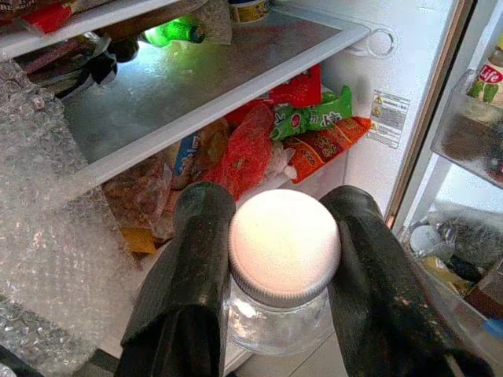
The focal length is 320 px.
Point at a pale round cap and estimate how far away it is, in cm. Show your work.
Pixel: (284, 237)
Edges: (284, 189), (284, 307)
Span in the image = 307 - 189 = 118 px
True span ≈ 2.9 cm
Depth = focal length * true span / span in the image = 320 * 2.9 / 118 = 7.9 cm
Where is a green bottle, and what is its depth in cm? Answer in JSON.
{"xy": [159, 35], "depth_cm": 60.8}
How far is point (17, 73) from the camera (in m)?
0.226
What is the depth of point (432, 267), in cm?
67.9
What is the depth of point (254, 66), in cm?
52.2
